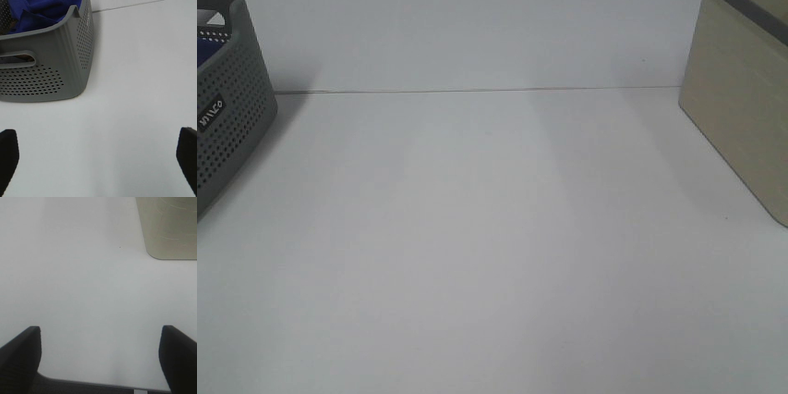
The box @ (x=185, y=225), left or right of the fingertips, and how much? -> 14.7 centimetres to the right.
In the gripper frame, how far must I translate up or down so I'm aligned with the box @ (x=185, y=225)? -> 4.3 centimetres up.
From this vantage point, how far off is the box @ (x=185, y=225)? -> 34.9 centimetres.
